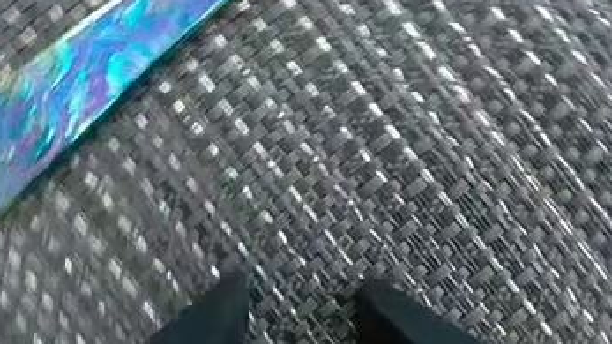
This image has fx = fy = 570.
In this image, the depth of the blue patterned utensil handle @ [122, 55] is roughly 108 millimetres.
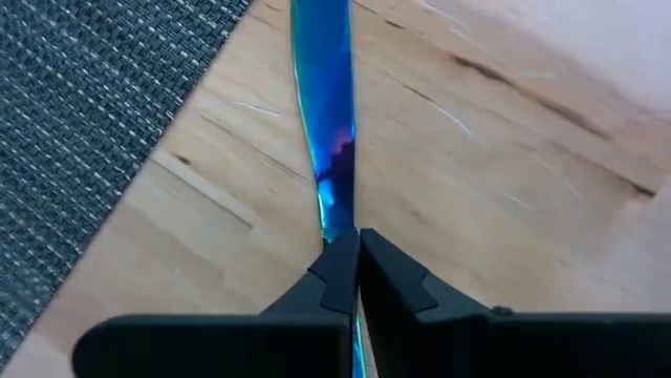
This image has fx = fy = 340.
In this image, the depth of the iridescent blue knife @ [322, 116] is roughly 129 millimetres.
